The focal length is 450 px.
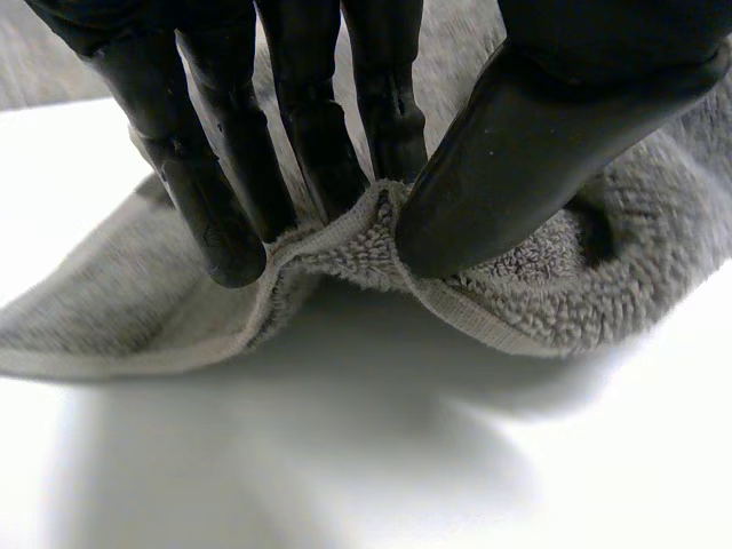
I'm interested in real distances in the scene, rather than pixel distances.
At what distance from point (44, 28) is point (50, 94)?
0.077m

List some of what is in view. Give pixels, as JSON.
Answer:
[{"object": "towel", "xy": [343, 246]}]

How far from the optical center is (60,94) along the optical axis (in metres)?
0.588

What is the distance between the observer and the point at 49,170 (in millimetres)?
380

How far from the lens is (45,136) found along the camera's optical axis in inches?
18.14

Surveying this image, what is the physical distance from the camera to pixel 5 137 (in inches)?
18.03

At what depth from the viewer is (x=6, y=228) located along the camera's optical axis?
0.992 feet

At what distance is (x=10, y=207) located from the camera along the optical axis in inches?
12.84

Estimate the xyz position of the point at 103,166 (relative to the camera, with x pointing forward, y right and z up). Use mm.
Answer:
(392, -232, 98)

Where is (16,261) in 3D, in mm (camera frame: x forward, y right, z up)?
(269, -212, 10)

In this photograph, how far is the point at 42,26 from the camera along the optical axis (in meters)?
0.553

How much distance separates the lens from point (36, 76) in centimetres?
56.5
